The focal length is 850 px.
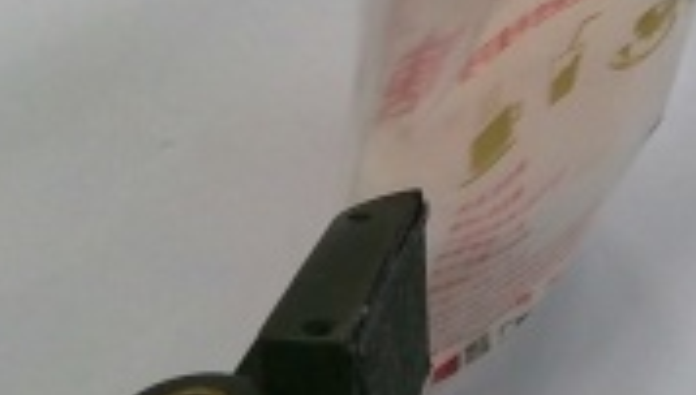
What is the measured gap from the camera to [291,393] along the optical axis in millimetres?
77

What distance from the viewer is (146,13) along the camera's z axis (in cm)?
27.8

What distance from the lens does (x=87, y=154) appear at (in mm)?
250

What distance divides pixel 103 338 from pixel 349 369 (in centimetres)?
16.0

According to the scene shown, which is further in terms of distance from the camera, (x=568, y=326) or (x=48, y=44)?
(x=48, y=44)

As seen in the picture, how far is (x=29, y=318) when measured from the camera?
0.736 feet

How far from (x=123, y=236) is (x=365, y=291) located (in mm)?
165

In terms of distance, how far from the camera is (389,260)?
9.0 cm

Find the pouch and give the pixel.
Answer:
(541,33)

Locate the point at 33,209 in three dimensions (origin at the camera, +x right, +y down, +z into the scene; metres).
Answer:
(-0.079, 0.004, 0.241)

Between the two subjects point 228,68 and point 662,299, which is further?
point 228,68

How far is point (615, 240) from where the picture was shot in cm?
24.6

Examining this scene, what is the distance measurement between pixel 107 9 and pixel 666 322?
0.628 ft

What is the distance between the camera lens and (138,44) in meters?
0.272

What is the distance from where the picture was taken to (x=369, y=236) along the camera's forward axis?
0.095 metres

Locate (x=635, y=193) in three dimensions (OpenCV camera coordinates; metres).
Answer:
(0.090, -0.002, 0.256)

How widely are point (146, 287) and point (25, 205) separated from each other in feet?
0.129
